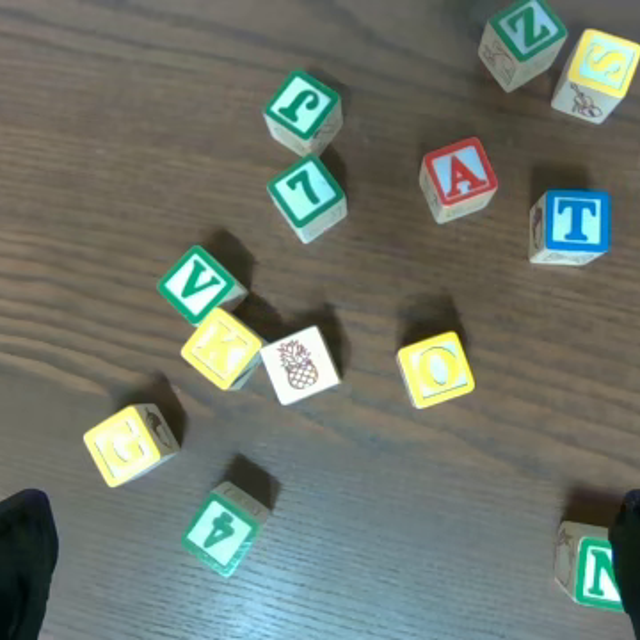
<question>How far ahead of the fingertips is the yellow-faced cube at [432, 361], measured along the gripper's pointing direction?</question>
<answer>16.8 centimetres</answer>
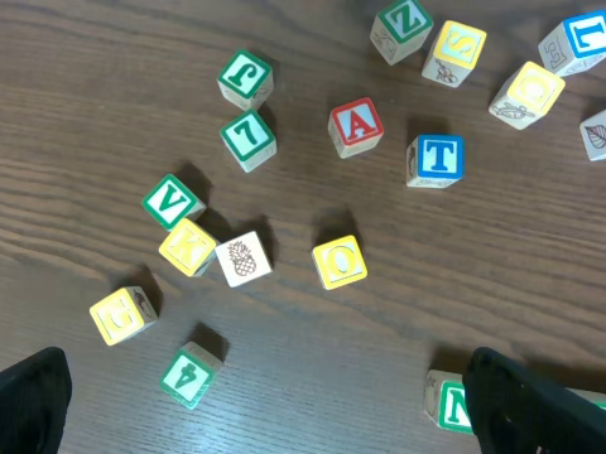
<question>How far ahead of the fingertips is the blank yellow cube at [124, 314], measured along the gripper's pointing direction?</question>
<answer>15.5 centimetres</answer>
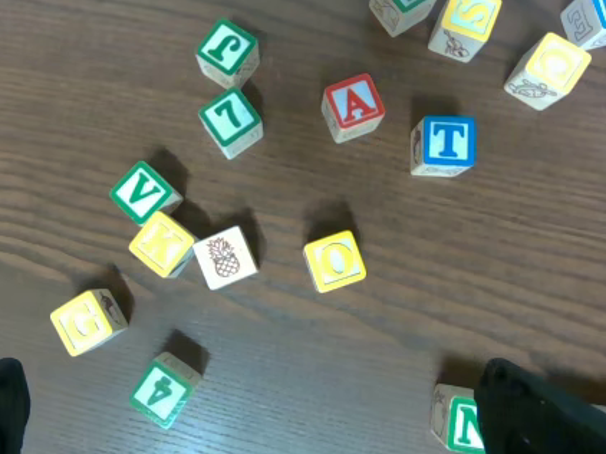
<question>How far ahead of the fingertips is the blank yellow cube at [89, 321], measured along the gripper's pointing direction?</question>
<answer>15.5 centimetres</answer>
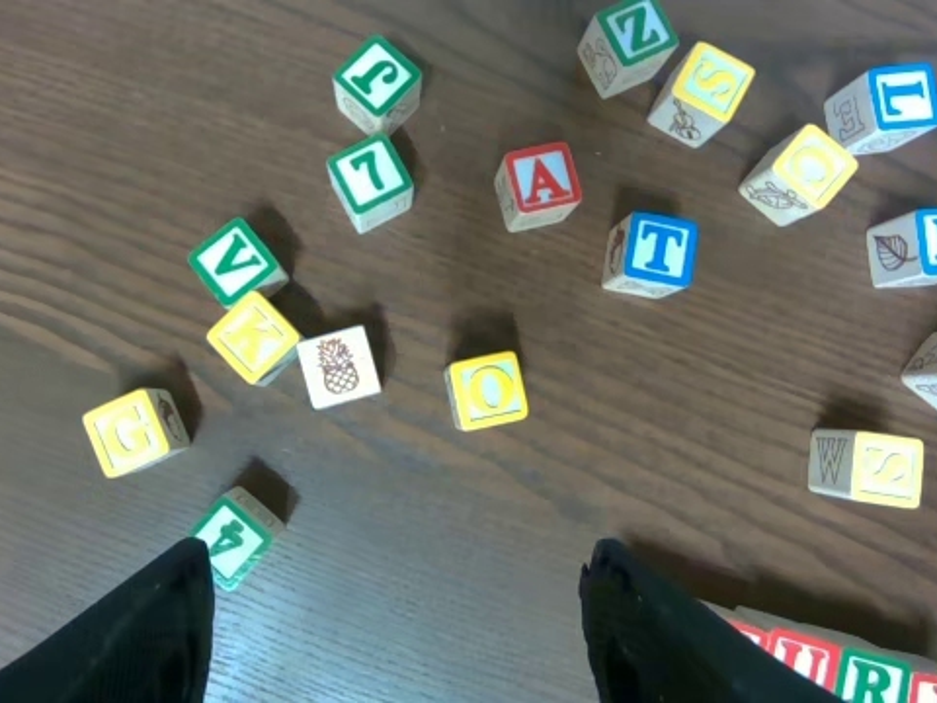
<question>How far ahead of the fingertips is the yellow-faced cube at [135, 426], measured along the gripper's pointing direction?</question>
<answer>15.8 centimetres</answer>
